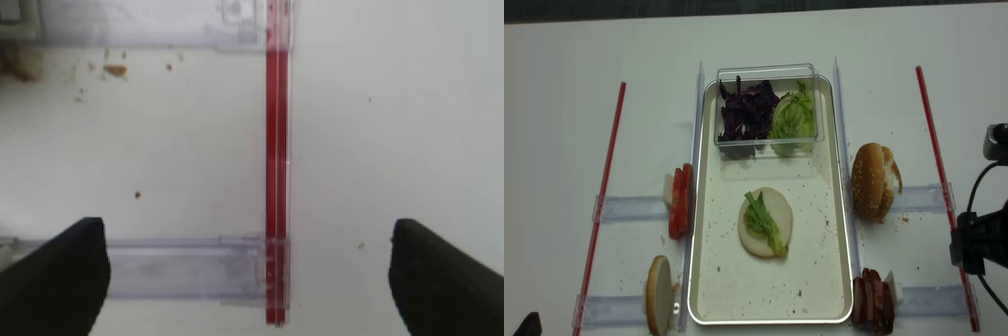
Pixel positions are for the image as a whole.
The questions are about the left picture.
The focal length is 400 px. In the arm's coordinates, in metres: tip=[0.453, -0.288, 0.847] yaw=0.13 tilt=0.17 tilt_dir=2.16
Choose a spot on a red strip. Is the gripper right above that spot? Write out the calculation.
Red strip: pixel (277, 116)
Spot straight below the gripper: (261, 166)
Error right in the picture ≈ 0.007 m
Error up in the picture ≈ 0.025 m
Picture right, in the arm's axes = (cos(yaw), sin(yaw)) = (cos(0.13), sin(0.13)) = (0.992, 0.130)
Picture up, in the arm's axes = (-sin(yaw), cos(yaw)) = (-0.130, 0.992)
Move = error right × picture right + error up × picture up = 0.007 × (0.992, 0.130) + 0.025 × (-0.130, 0.992) = (0.004, 0.026) m
Target = tip + move = (0.453, -0.288) + (0.004, 0.026) = (0.457, -0.262) m
Length of the move = √(0.004² + 0.026²) = 0.026 m
Lined up (within 0.02 m)? 0.026 ≥ 0.02, so no
